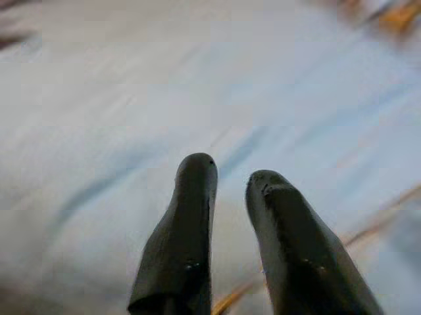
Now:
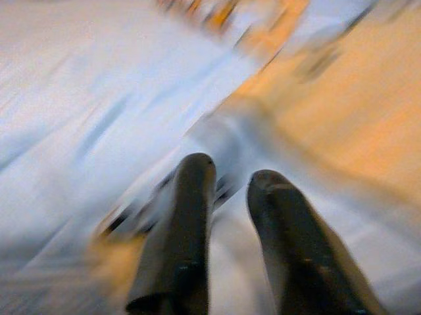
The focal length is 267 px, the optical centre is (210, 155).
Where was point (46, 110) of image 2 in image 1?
[180, 107]
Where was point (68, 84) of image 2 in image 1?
[207, 74]
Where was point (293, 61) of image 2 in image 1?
out of view
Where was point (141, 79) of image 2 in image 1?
[302, 82]
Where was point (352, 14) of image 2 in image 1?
out of view
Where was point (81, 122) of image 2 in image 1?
[220, 136]
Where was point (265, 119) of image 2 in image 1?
out of view
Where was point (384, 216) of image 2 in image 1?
out of view
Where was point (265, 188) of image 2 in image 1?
on the gripper
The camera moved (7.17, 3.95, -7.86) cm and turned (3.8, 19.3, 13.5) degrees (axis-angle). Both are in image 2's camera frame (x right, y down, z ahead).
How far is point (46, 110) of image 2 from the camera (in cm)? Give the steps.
In image 1: (180, 107)
Lens distortion: small
With the camera's turn undone = (180, 107) rotated by (-3.8, -19.3, -13.5) degrees = (73, 141)
Shift in y = 141 − 110 = 31 px
Pixels from centre = 141 − 155 = -14 px
Depth = (focal length × move down − pixels from centre × move ahead) / shift = (267 × 3.95 − (-14) × (-7.86)) / 31 = (1054.65 − 110.04) / 31 = 944.61 / 31 = 30.5 cm
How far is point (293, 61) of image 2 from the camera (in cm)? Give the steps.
In image 1: out of view, so can't triangulate
Depth by eye ≈ 23.6 cm
